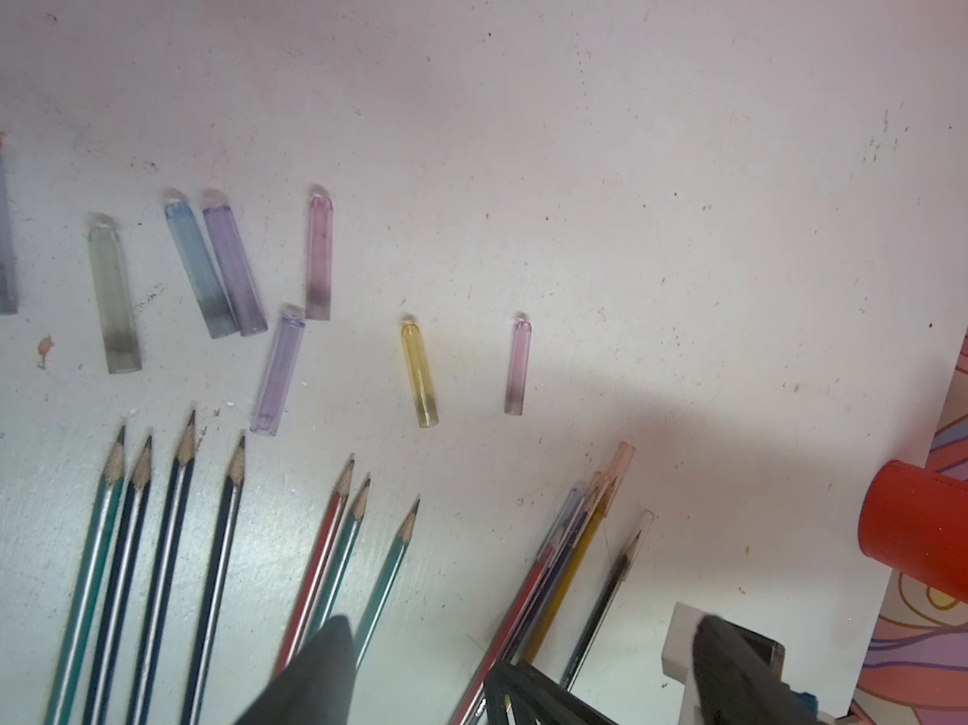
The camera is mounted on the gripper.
How far must you still advance to be level with the bare pencils at (x=115, y=582)? Answer in cm. Tell me briefly. 7.3 centimetres in the pointing direction.
Which way is the bare pencils at (x=115, y=582) from the gripper, left or right? Tell me briefly. left
